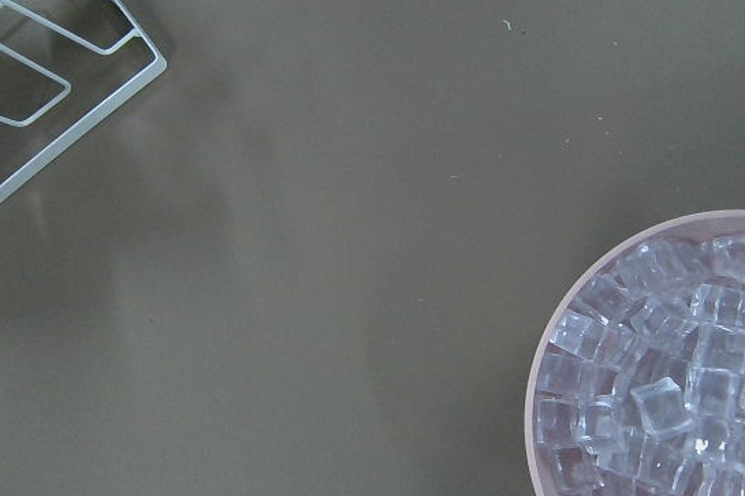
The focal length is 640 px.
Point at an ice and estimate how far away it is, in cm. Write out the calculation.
Location: (660, 402)
Opposite edges: (652, 383), (671, 434)
Apparent size = √((671 - 652)² + (434 - 383)²) = 54 px
Physical size ≈ 2.7 cm
Depth = focal length × physical size / apparent size = 640 × 2.7 / 54 = 32.0 cm
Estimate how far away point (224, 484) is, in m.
0.39
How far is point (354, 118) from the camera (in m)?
0.41
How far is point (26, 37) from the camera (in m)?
0.43
